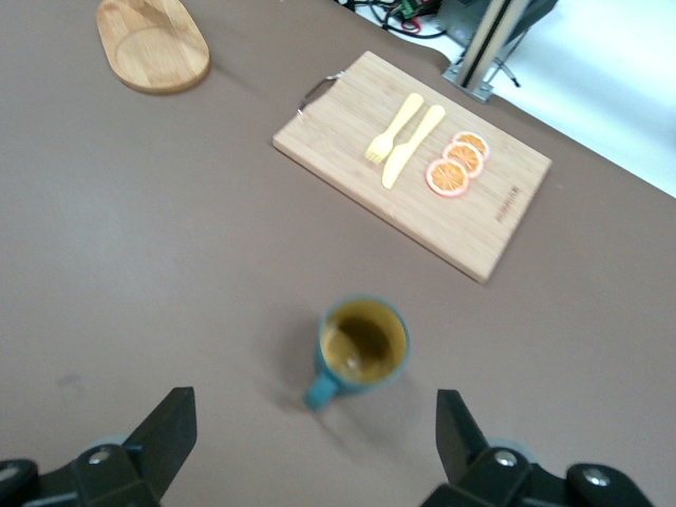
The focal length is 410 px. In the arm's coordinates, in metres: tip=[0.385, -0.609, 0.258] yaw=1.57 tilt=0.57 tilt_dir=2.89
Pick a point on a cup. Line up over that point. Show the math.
Cup: at (349, 342)
Where the gripper would land: (289, 443)
Gap right in the picture ≈ 0.057 m
Gap up in the picture ≈ 0.096 m
Picture right, in the arm's axes = (cos(yaw), sin(yaw)) = (cos(1.57), sin(1.57)) = (0.001, 1.000)
Picture up, in the arm's axes = (-sin(yaw), cos(yaw)) = (-1.000, 0.001)
Move = gap right · picture right + gap up · picture up = 0.057 · (0.001, 1.000) + 0.096 · (-1.000, 0.001) = (-0.096, 0.057) m
Target = tip + move = (0.385, -0.609) + (-0.096, 0.057) = (0.289, -0.552) m
Length of the move = √((-0.096)² + 0.057²) = 0.112 m
Lined up before the move (within 0.02 m)? 0.112 ≥ 0.02, so no
